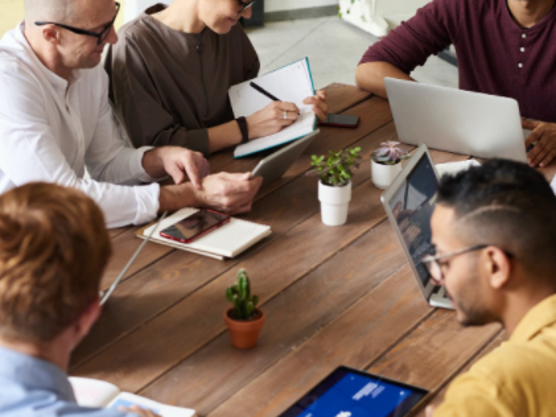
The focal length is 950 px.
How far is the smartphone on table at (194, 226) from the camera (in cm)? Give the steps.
Edge pixels: (159, 234), (229, 217)
Real span ≈ 16.2 cm
Span in pixels = √((229 - 159)² + (234 - 217)²) = 72 px
Distance from the camera = focal length × real span / span in pixels = 950 × 16.2 / 72 = 213.8 cm
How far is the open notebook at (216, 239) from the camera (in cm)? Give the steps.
Edge pixels: (136, 234), (271, 230)
Real span ≈ 29.4 cm
Span in pixels = √((271 - 136)² + (234 - 230)²) = 135 px
Distance from the camera = focal length × real span / span in pixels = 950 × 29.4 / 135 = 206.9 cm
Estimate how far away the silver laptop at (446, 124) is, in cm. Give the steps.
Edge pixels: (390, 109), (522, 132)
Real span ≈ 34.5 cm
Span in pixels = √((522 - 390)² + (132 - 109)²) = 134 px
Distance from the camera = focal length × real span / span in pixels = 950 × 34.5 / 134 = 244.6 cm
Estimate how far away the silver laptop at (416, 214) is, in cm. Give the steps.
Edge pixels: (421, 144), (438, 307)
Real span ≈ 32.6 cm
Span in pixels = √((438 - 421)² + (307 - 144)²) = 164 px
Distance from the camera = focal length × real span / span in pixels = 950 × 32.6 / 164 = 188.8 cm
